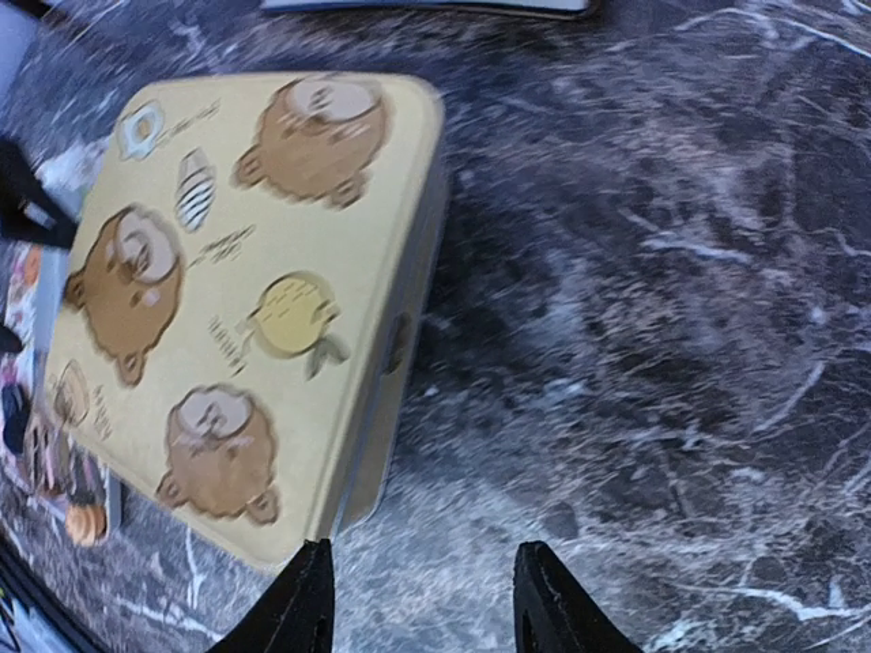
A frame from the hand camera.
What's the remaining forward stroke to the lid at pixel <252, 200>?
4.2 inches in the pointing direction.

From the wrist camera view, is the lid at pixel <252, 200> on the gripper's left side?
yes

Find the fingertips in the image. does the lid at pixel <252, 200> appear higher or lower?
The lid at pixel <252, 200> is higher in the image.

